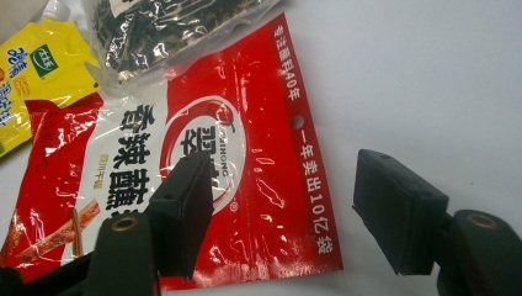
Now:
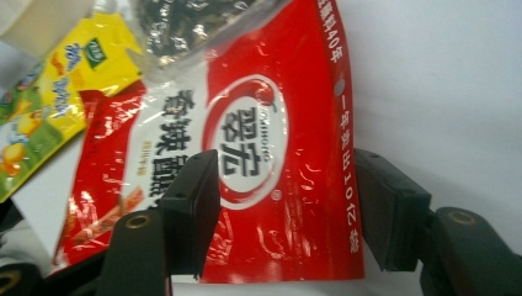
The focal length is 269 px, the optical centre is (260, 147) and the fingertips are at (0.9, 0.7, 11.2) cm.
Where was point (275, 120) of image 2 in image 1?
[233, 139]
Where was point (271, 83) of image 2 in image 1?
[229, 104]
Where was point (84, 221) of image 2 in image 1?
[30, 237]
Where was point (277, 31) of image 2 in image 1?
[234, 57]
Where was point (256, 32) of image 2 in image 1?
[215, 56]
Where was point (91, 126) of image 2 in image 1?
[40, 137]
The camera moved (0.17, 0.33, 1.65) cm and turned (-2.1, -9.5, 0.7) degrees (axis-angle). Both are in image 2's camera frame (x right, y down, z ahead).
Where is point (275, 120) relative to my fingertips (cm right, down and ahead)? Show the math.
Match in image 1: (233, 139)
Lens distortion: small
Without the rotation = (233, 139) rotated by (2.1, 9.5, -0.7) degrees = (278, 129)
Disparity in y = 129 - 120 = 9 px, too small to triangulate
Estimated depth ≈ 15.2 cm
Right of the camera = (x - centre x) · depth / focal length = (275 - 260) · 15.2 / 269 = 0.8 cm
Down from the camera = (y - centre y) · depth / focal length = (120 - 147) · 15.2 / 269 = -1.5 cm
From the fingertips = (right, down, depth) - fingertips = (0.8, -1.5, 15.2) - (0.9, 0.7, 11.2) = (-0.1, -2.2, 4.0) cm
Would closing now pinch that exact spot? no
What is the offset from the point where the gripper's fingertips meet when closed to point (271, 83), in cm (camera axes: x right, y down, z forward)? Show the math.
Match in image 1: (229, 104)
Lens distortion: small
Without the rotation = (229, 104) rotated by (2.1, 9.5, -0.7) degrees = (273, 94)
Disparity in y = 94 - 83 = 11 px
Pixels from centre = 94 - 147 = -53 px
Depth = (focal length · move down - pixels from centre · move ahead) / disparity = (269 · 0.33 - (-53) · 1.65) / 11 = (88.77 - (-87.45)) / 11 = 176.22 / 11 = 16.0 cm
Right of the camera = (x - centre x) · depth / focal length = (271 - 260) · 16.0 / 269 = 0.7 cm
Down from the camera = (y - centre y) · depth / focal length = (83 - 147) · 16.0 / 269 = -3.8 cm
From the fingertips = (right, down, depth) - fingertips = (0.7, -3.8, 16.0) - (0.9, 0.7, 11.2) = (-0.2, -4.5, 4.8) cm
Would closing now pinch that exact spot? no
